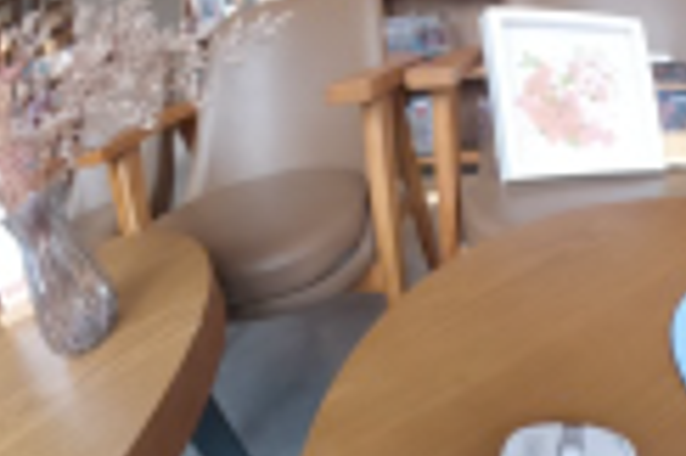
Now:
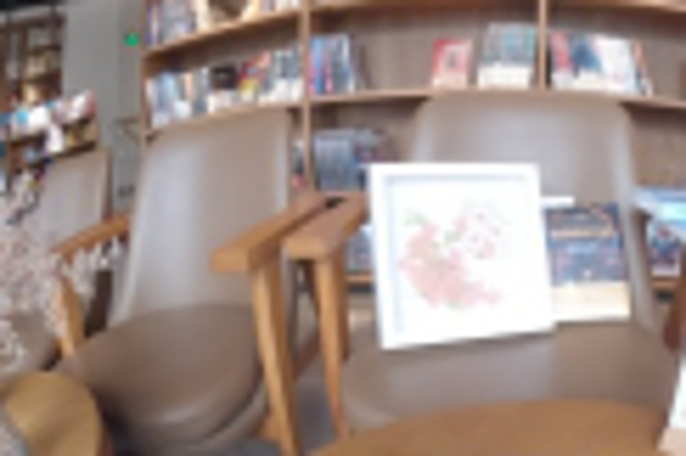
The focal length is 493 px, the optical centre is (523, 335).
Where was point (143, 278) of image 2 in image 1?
[216, 155]
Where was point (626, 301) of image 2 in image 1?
out of view
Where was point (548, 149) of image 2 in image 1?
[643, 11]
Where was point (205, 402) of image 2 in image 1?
[313, 244]
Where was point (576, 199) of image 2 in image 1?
[673, 57]
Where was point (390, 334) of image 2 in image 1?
[512, 167]
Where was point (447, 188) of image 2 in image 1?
[558, 34]
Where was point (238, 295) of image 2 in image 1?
[328, 158]
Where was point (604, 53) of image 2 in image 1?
out of view
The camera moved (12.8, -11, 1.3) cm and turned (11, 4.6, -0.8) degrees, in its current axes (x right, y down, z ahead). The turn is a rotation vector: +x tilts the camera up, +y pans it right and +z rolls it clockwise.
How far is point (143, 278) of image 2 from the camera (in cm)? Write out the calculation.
Same point in image 1: (216, 155)
Lens distortion: too large to triangulate
Estimated depth ~ 86.6 cm
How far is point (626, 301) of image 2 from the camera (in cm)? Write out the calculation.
Same point in image 1: out of view, so can't triangulate
Estimated depth ~ 87.0 cm
